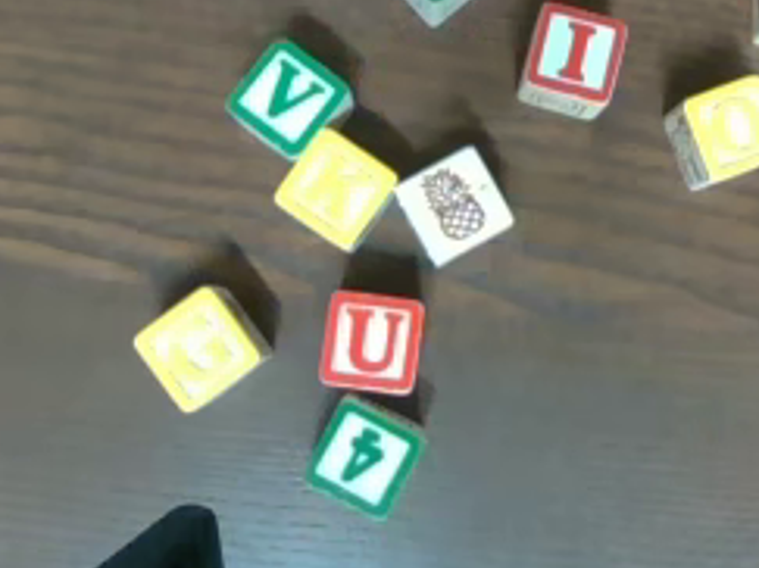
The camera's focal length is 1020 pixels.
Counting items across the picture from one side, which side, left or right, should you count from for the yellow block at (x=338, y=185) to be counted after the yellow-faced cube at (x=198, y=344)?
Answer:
left
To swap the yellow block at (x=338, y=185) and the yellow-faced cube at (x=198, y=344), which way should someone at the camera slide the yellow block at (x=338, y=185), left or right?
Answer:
left
